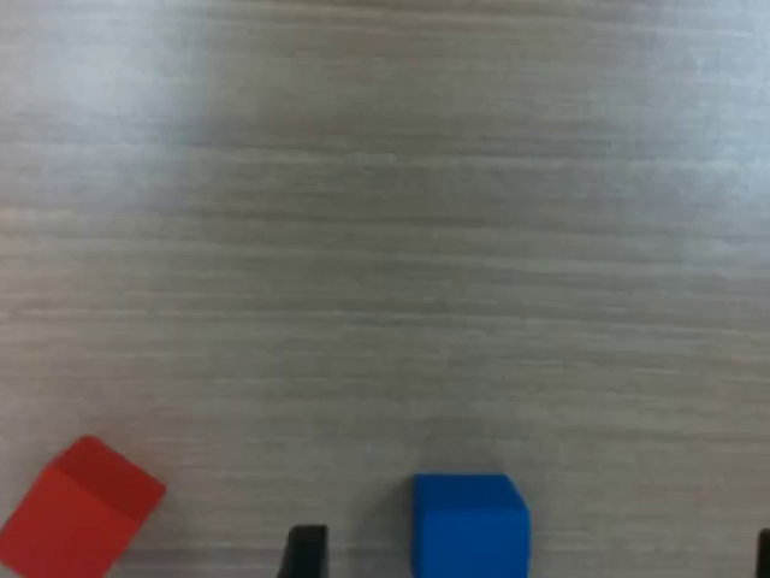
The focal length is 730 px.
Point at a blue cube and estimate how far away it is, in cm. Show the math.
Position in the image: (469, 528)
Opposite edges: (413, 525), (531, 525)
Apparent size = 531 − 413 = 118 px
True size ≈ 2.8 cm
Depth = focal length × true size ÷ apparent size = 730 × 2.8 ÷ 118 = 17.3 cm
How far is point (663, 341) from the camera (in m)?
0.199
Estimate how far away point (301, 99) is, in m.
0.190
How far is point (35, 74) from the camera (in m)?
0.187
